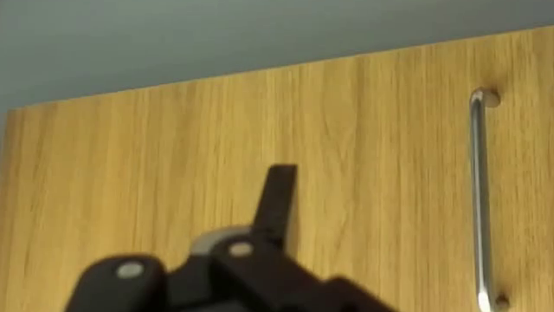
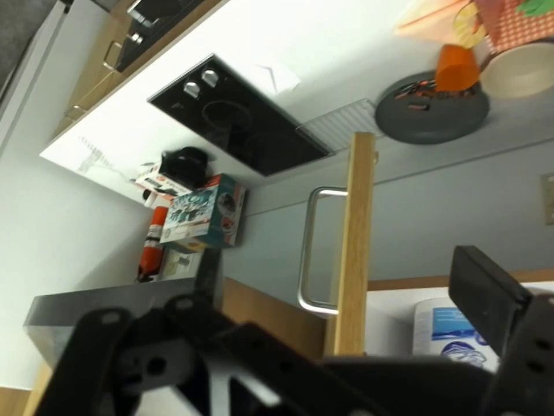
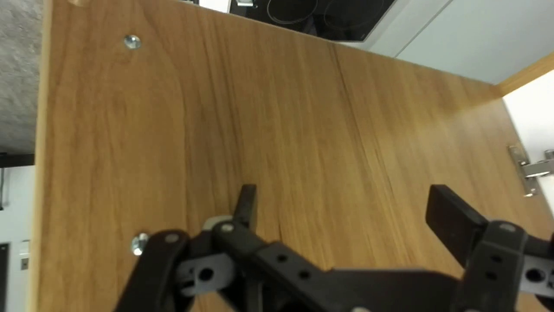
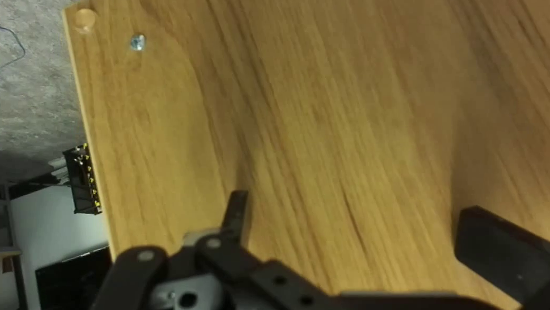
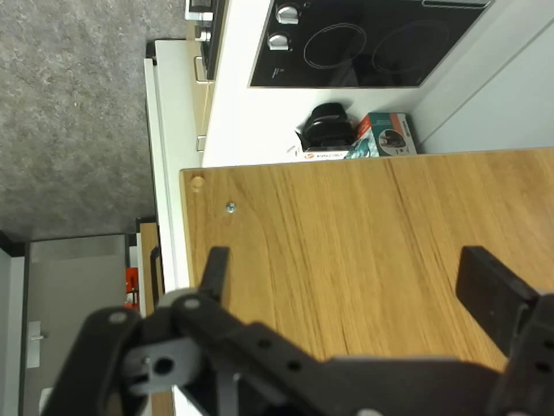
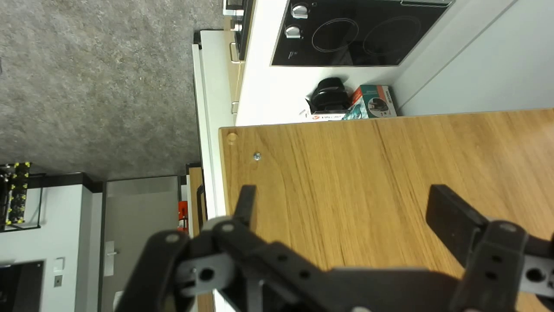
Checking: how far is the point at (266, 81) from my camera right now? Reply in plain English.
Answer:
1214 mm, roughly.
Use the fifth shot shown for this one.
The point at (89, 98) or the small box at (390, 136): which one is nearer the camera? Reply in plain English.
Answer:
Should be the small box at (390, 136).
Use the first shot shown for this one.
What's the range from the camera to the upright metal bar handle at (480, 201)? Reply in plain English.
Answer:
313 mm from the camera.
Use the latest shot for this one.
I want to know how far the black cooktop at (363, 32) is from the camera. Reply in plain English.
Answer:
1030 mm, roughly.
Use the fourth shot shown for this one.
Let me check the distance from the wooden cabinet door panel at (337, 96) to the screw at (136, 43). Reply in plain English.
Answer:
About 99 mm.
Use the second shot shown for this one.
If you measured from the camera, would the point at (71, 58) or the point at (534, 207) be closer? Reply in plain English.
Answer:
The point at (534, 207) is closer.
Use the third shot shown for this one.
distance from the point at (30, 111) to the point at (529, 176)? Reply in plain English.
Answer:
The distance is about 3587 mm.
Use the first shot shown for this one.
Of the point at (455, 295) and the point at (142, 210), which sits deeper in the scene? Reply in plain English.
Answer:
The point at (142, 210).
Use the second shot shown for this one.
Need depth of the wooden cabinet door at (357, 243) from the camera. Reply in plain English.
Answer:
310 mm or so.
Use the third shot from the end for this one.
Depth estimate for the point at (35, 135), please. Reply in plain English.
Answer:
It's 2570 mm away.
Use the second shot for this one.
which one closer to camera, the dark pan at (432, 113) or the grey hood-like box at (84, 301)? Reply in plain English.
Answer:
The grey hood-like box.
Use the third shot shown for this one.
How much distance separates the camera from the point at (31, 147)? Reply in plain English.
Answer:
Maybe 3566 mm.
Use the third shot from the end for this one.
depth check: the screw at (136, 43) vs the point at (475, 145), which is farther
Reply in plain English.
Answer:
The screw at (136, 43) is more distant.
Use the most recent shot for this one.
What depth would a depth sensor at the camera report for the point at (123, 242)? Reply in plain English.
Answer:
3949 mm, roughly.
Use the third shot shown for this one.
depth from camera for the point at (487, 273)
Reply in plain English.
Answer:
85 mm.
